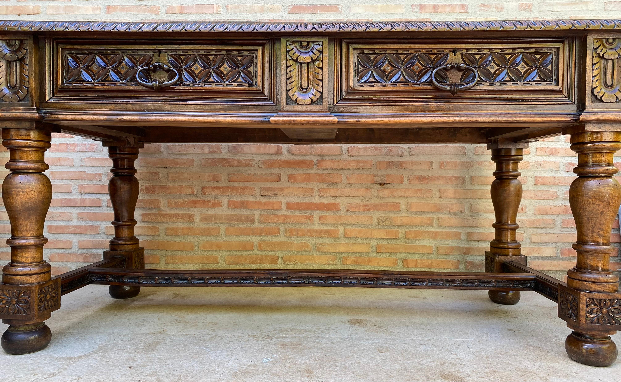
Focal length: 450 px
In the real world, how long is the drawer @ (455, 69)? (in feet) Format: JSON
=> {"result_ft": 1.7}
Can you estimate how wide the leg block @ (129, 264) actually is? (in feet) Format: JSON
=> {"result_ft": 0.5}
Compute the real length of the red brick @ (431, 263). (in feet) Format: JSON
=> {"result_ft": 0.7}
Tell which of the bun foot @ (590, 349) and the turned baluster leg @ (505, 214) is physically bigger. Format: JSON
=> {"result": "turned baluster leg"}
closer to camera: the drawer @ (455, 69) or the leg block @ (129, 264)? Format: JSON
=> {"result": "drawer"}
